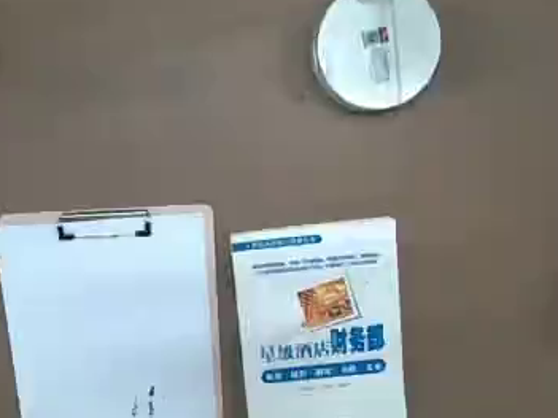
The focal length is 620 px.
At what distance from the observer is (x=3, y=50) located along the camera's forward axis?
0.60m

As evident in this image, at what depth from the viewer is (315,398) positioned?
0.66 metres

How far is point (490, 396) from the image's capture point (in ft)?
2.26

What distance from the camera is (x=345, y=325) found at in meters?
0.65

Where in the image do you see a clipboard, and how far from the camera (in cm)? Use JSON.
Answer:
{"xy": [113, 344], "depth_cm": 63.1}

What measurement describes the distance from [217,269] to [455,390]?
29.7cm

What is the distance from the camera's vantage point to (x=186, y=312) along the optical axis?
2.088 ft

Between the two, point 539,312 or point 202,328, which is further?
point 539,312

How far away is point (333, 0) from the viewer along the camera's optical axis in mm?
632

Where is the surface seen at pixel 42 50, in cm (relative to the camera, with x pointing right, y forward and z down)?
(-23.4, 60.4, -15.7)

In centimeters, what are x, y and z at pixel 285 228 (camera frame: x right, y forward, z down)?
(0.5, 63.6, 2.1)

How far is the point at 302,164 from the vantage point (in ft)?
2.11

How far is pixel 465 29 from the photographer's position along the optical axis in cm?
64.9

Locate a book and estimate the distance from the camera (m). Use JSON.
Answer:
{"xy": [318, 331], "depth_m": 0.647}

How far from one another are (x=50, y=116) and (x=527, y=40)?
1.582 ft

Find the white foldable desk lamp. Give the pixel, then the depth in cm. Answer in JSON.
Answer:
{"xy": [380, 40], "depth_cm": 61.4}

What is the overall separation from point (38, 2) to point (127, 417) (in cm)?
43.6

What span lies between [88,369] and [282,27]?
15.95 inches

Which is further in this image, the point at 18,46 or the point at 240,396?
the point at 240,396
